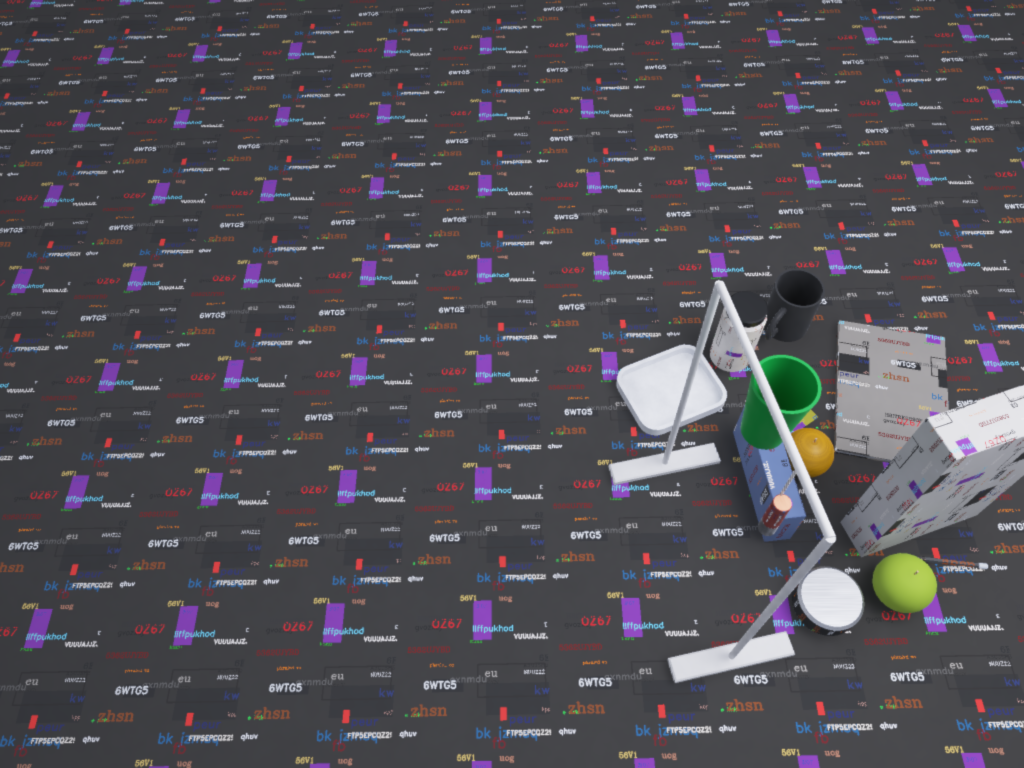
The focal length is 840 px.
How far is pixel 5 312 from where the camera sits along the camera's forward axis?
4.592ft

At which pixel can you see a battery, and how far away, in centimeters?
[774,515], 81.1 centimeters

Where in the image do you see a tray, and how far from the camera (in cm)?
(663, 389), 129.1 cm

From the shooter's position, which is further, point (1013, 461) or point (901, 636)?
point (901, 636)

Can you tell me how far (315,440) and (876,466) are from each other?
0.830m

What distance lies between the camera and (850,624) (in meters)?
1.067

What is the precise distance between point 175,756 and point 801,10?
178.5cm

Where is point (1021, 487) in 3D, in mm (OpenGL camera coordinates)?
(730, -148, -1197)

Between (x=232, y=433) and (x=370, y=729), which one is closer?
(x=370, y=729)

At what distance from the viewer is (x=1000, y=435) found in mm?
903

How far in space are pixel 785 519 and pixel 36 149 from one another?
150.5cm

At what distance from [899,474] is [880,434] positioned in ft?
0.824

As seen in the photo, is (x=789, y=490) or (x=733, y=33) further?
(x=733, y=33)

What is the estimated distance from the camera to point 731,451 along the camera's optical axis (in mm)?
1236

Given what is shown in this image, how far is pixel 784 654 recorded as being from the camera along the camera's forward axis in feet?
3.514

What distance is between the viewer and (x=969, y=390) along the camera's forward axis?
4.206 feet

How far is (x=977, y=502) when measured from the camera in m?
1.106

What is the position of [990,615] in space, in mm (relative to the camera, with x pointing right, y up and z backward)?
(632, -306, -1103)

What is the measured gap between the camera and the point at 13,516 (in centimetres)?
120.6
